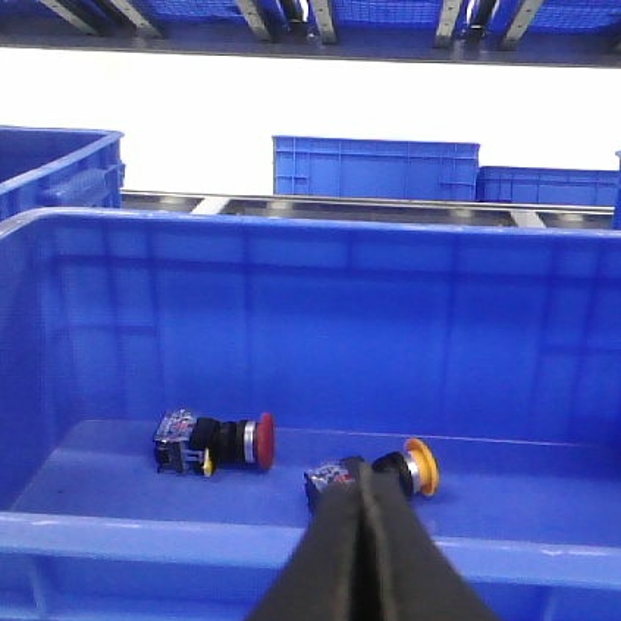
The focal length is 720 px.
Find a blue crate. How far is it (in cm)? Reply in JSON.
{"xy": [311, 165], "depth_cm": 150.4}
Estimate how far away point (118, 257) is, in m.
0.489
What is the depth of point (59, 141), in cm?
78.5
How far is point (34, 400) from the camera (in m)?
0.475
